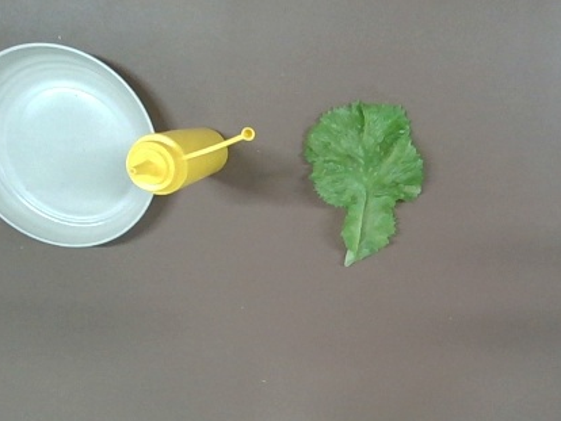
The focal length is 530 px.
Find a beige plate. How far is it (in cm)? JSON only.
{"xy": [50, 144], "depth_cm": 53.8}
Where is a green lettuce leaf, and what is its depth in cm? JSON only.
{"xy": [363, 169], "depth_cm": 53.3}
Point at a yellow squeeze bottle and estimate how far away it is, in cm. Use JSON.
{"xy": [174, 160], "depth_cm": 40.0}
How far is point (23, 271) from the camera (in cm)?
58.5
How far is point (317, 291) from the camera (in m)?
0.591
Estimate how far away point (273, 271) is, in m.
0.584
